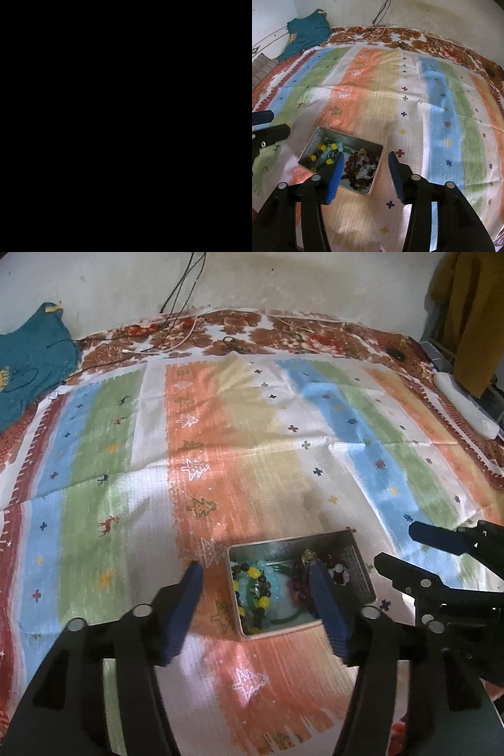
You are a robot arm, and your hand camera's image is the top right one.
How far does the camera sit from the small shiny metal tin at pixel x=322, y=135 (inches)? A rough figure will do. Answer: 9 inches.
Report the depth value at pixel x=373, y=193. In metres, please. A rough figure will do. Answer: 0.21 metres.
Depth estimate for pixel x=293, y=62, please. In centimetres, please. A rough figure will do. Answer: 51 centimetres.
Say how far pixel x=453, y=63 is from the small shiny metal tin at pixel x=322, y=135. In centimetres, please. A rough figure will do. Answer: 78 centimetres.
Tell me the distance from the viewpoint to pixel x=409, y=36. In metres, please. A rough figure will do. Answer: 0.65 metres.
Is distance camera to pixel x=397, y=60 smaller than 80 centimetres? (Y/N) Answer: Y.
